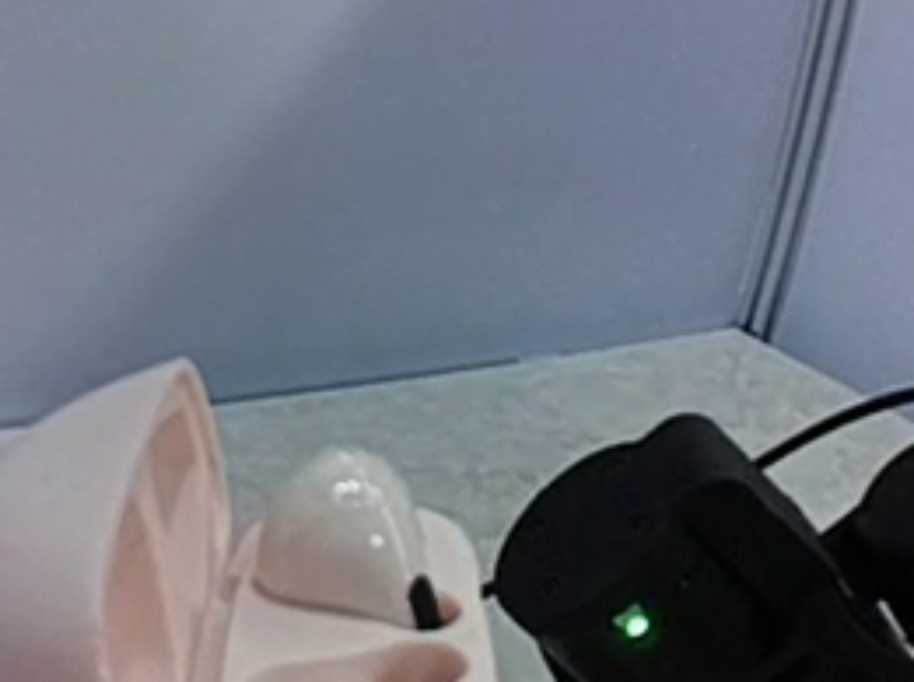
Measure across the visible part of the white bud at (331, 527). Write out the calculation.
True span ≈ 1.2 cm
Edge pixels: (268, 516), (423, 545)
Span in pixels = √((423 - 268)² + (545 - 516)²) = 158 px
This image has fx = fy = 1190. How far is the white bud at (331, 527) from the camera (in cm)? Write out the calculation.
Depth = focal length × true span / span in pixels = 1190 × 1.2 / 158 = 9.0 cm
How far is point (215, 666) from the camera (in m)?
0.08
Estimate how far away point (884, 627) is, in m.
0.28
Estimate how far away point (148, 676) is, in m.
0.07
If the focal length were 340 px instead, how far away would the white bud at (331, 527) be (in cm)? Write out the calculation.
Depth = focal length × true span / span in pixels = 340 × 1.2 / 158 = 2.6 cm
